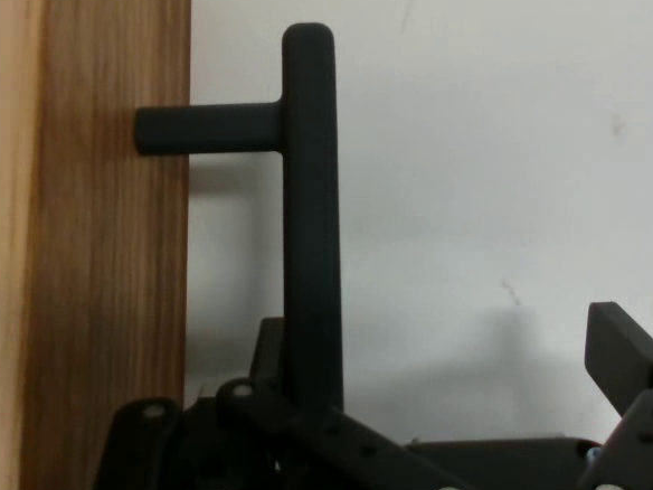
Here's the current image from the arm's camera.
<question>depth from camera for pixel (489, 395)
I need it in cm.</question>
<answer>I'd say 19.9 cm.</answer>
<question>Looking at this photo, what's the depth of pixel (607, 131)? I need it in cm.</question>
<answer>Somewhere near 20.8 cm.</answer>
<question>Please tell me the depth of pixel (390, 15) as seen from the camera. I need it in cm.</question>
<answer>Close to 21.3 cm.</answer>
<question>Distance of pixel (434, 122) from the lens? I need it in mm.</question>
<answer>209 mm, roughly.</answer>
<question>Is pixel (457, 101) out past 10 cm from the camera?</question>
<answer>yes</answer>
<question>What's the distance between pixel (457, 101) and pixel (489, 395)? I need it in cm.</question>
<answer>It comes to 9.0 cm.</answer>
